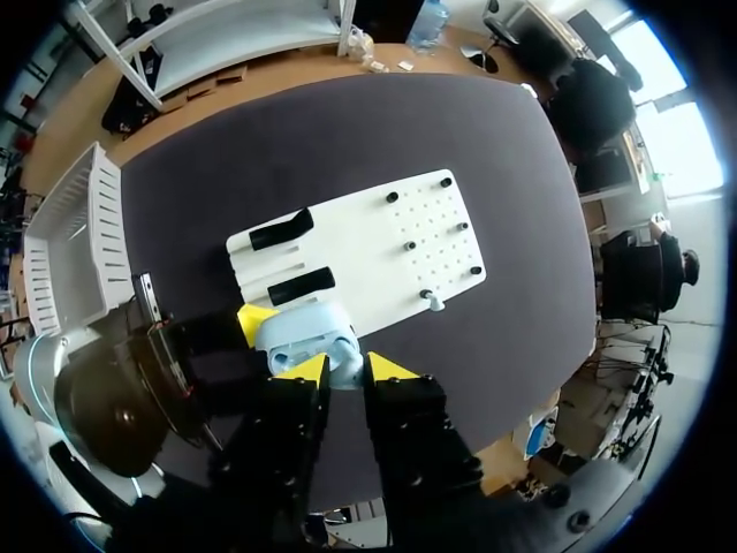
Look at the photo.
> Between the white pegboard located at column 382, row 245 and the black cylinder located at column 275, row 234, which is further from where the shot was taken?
the white pegboard
